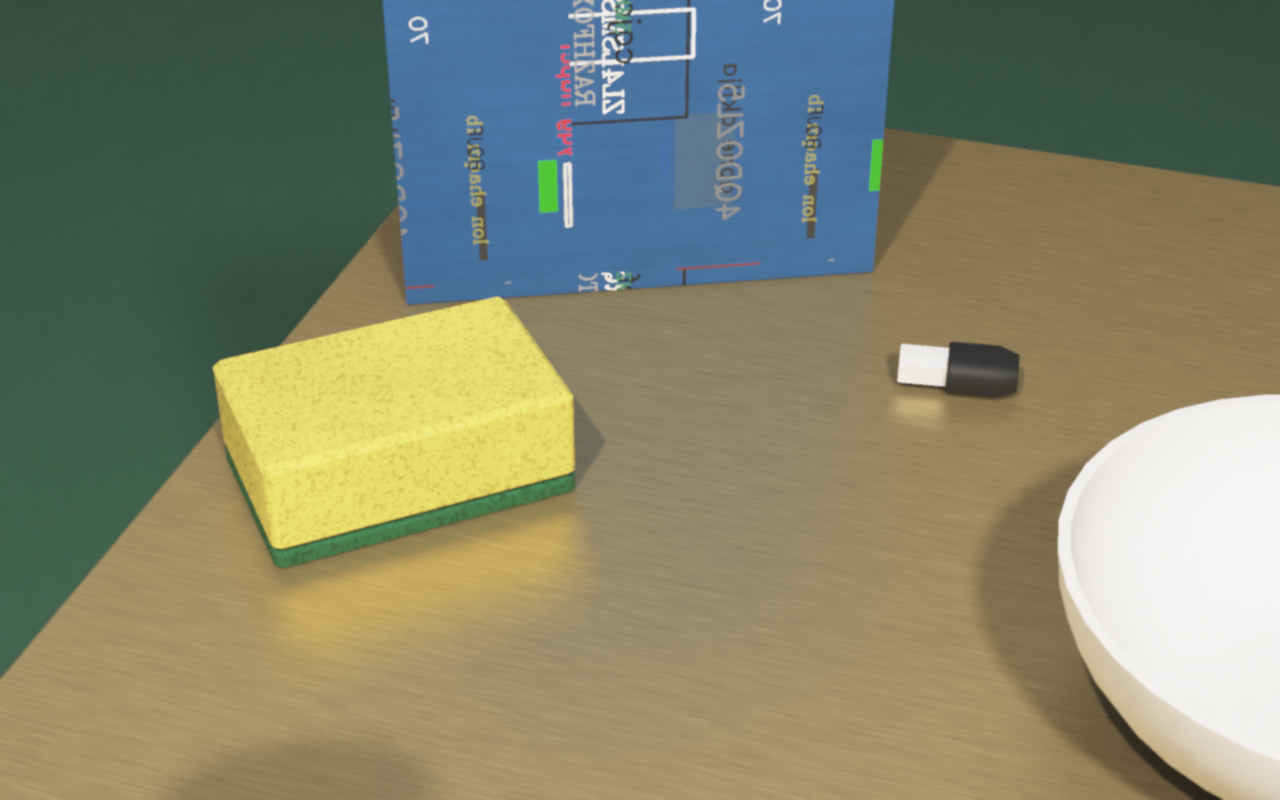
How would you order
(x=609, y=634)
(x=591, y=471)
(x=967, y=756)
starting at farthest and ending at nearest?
(x=591, y=471) → (x=609, y=634) → (x=967, y=756)

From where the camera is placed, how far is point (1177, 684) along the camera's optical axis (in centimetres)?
52.0

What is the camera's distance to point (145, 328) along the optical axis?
6.019 ft

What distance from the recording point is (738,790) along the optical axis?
0.50 meters

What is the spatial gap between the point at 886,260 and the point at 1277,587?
0.658ft

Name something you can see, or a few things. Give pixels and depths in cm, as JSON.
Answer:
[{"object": "plug", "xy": [962, 368], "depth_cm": 62.6}]

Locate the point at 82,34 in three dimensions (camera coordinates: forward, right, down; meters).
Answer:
(2.336, -0.643, -0.422)

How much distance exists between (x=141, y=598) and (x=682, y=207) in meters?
0.22

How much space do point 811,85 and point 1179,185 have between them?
0.17m

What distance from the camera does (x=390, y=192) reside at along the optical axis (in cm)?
203.7

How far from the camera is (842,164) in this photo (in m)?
0.67

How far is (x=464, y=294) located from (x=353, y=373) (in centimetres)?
10.1

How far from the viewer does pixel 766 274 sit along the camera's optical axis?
686mm

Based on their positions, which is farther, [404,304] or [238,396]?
[404,304]

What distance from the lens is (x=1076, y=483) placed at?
516mm

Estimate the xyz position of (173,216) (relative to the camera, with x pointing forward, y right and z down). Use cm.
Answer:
(199.8, -46.0, -18.1)

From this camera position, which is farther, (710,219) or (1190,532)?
(710,219)

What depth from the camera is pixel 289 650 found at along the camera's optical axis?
0.54m
